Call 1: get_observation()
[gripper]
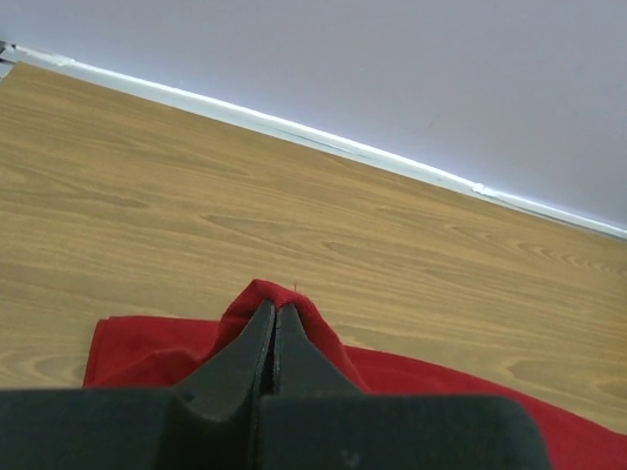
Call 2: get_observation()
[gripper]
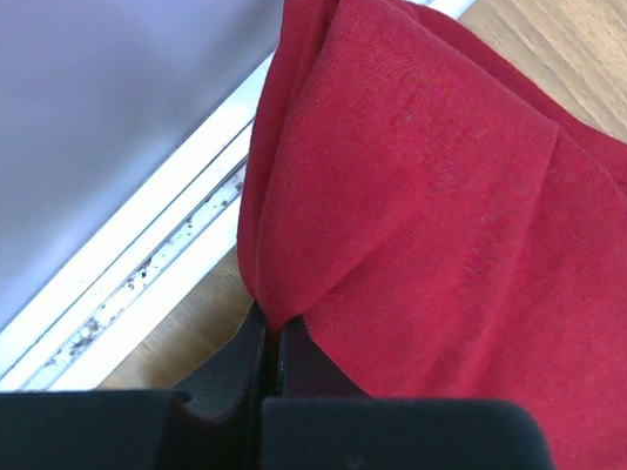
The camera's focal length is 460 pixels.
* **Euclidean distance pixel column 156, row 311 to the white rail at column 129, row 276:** 1.9 cm.
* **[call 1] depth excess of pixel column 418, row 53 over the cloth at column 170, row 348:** 15.8 cm.
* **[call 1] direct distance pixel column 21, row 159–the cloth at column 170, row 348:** 23.2 cm.
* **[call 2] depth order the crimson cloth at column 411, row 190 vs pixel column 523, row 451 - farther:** The crimson cloth at column 411, row 190.
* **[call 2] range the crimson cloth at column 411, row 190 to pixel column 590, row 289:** 8.8 cm.
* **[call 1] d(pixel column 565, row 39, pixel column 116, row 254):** 48.4 cm.
